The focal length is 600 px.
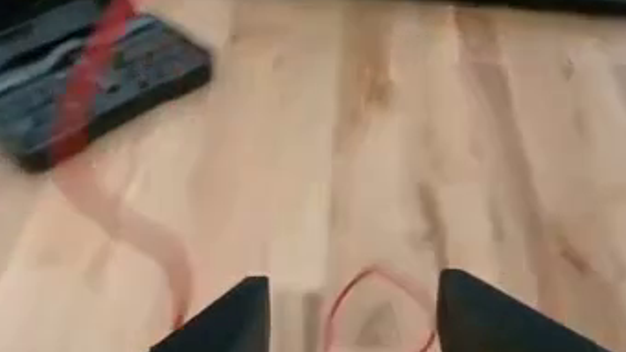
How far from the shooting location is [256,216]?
0.365 metres

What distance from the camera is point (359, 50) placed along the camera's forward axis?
19.37 inches

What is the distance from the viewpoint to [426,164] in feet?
1.325

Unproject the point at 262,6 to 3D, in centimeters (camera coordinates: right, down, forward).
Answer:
(-4.5, -14.9, 53.2)

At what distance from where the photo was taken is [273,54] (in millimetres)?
482

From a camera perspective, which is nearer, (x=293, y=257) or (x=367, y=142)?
(x=293, y=257)

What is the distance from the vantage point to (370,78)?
1.531 ft

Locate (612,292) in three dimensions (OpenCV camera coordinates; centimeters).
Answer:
(17.1, 6.6, 33.9)

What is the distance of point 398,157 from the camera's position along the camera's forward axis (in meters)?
0.407

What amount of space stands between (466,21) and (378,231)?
0.260 metres

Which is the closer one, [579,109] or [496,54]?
[579,109]

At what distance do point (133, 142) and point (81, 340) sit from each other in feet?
0.483

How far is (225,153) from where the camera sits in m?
0.401

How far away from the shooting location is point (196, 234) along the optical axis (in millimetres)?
352

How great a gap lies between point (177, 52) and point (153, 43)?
22mm

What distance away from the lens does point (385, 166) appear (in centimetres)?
40.0

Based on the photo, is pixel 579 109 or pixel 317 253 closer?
pixel 317 253

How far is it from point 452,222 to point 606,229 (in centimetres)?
9.8

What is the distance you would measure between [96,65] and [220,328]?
1.274ft

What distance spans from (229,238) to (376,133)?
0.135m

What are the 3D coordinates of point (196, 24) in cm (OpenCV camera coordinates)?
(-9.9, -12.7, 50.5)

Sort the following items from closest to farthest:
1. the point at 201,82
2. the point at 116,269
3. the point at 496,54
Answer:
the point at 116,269, the point at 201,82, the point at 496,54

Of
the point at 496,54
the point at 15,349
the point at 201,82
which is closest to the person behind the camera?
the point at 15,349
